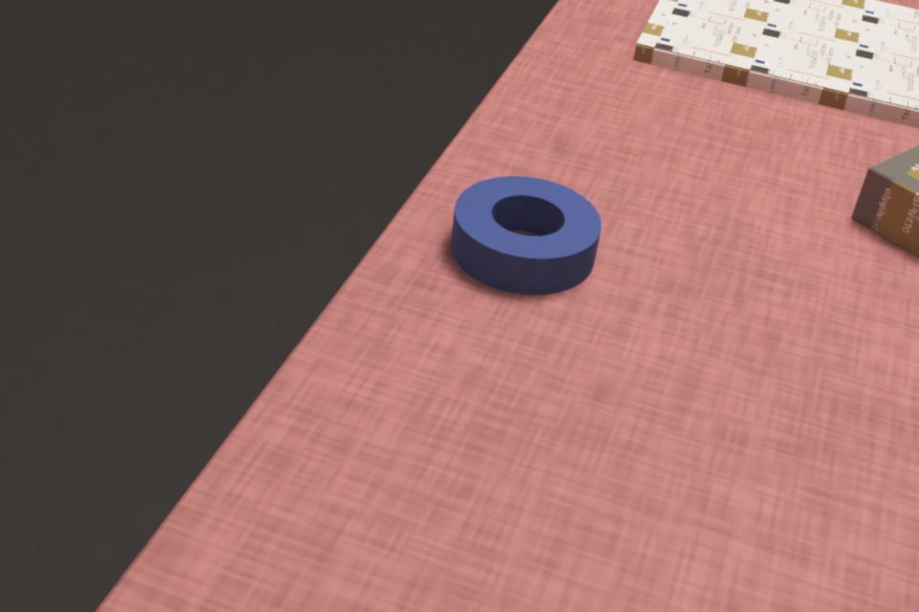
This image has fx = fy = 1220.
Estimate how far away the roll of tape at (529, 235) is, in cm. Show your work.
Physical size ≈ 6.2 cm
Opposite edges: (452, 223), (597, 247)
Apparent size = sqrt((597 - 452)^2 + (247 - 223)^2) = 147 px
Depth = focal length * physical size / apparent size = 1220 * 6.2 / 147 = 51.5 cm
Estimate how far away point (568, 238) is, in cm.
51.7
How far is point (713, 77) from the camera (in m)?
0.694
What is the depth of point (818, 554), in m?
0.414
